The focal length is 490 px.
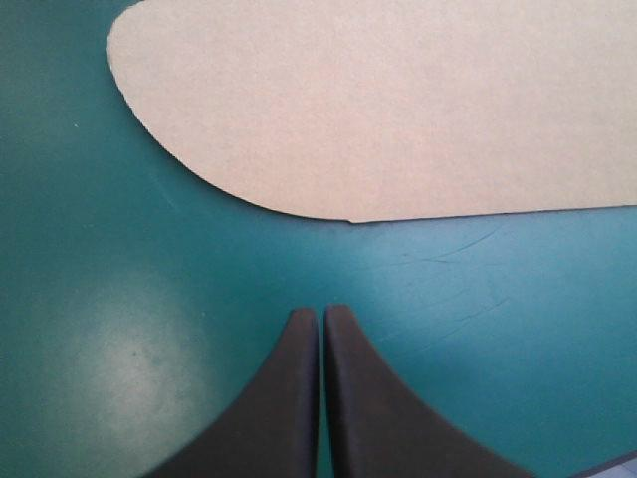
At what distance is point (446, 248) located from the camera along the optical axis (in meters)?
0.179

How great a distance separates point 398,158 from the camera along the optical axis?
18.2 cm

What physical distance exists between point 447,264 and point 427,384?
1.68 inches

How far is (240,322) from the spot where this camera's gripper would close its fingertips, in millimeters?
63

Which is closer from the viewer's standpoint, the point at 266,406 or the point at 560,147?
the point at 266,406

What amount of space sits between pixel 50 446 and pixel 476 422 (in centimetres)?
14.5

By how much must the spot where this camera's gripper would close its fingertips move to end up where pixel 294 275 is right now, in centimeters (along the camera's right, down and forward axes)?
(-0.9, -0.9, 5.9)

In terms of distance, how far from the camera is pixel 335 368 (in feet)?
0.290

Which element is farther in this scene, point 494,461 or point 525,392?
point 525,392

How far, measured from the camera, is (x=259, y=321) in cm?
17.7

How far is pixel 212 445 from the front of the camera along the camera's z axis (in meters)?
0.065

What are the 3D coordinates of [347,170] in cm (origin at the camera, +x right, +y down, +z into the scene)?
(1.2, -1.6, 18.2)

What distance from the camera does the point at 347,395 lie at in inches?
3.10

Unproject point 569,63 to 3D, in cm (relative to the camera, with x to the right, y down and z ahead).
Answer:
(9.5, -5.6, 18.4)

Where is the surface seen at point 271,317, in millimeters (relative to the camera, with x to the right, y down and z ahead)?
(-16, 37, 177)

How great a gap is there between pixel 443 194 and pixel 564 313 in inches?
2.33

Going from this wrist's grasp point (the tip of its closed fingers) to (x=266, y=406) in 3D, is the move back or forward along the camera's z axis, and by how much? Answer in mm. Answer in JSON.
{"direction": "back", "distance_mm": 44}

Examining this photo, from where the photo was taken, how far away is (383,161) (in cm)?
18.2

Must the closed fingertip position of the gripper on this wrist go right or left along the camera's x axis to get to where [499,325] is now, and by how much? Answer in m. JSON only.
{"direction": "right", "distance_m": 0.064}

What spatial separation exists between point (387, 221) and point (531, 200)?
53mm

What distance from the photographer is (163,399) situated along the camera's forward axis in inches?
6.70

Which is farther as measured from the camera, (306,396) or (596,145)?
(596,145)

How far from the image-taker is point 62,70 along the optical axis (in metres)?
0.190

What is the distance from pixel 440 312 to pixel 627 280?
0.067 metres
